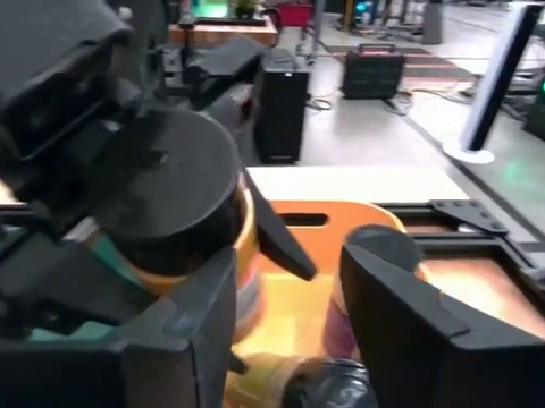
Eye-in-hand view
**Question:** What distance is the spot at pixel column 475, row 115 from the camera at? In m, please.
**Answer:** Approximately 2.549 metres.

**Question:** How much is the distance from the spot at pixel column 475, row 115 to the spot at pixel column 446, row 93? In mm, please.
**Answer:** Approximately 1296 millimetres.

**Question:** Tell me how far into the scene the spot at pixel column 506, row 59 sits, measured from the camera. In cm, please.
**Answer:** Approximately 233.0 centimetres.

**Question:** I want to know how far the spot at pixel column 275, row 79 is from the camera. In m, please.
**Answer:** Approximately 2.084 metres.

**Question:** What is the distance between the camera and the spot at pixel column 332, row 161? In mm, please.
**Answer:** Approximately 2428 millimetres.

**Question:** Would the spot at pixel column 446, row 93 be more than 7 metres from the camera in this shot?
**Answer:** Nope.

